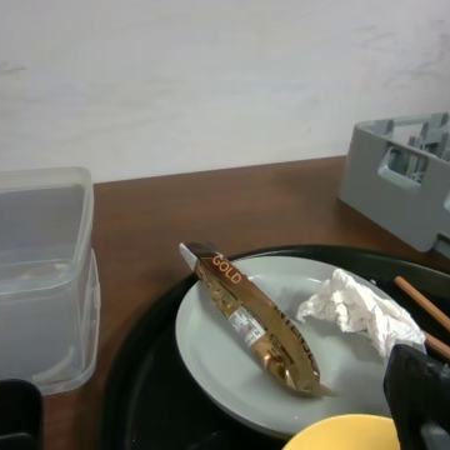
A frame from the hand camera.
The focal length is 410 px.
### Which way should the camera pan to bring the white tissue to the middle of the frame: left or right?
right

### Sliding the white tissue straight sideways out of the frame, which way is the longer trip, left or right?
left

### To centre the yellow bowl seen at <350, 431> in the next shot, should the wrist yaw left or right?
right

